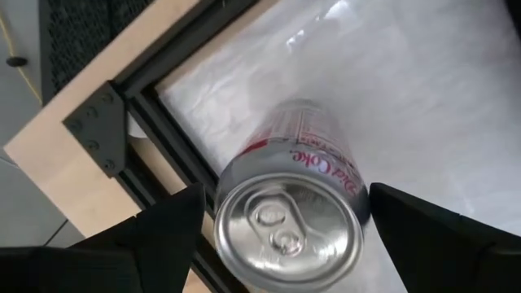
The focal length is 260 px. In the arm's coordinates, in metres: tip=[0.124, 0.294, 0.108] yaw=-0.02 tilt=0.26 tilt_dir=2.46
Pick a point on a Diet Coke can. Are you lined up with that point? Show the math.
Diet Coke can: at (286, 220)
Spot straight below the gripper: (287, 195)
Error right in the picture: about 0.003 m
Error up in the picture: about -0.002 m
Picture right, in the arm's axes = (cos(yaw), sin(yaw)) = (cos(-0.02), sin(-0.02)) = (1.000, -0.020)
Picture up, in the arm's axes = (-sin(yaw), cos(yaw)) = (0.020, 1.000)
Move = error right * picture right + error up * picture up = 0.003 * (1.000, -0.020) + (-0.002) * (0.020, 1.000) = (0.003, -0.002) m
Goal = tip + move = (0.124, 0.294) + (0.003, -0.002) = (0.127, 0.292) m
Length of the move = sqrt(0.003^2 + (-0.002)^2) = 0.004 m
Lined up (within 0.02 m)? 0.004 < 0.02, so yes
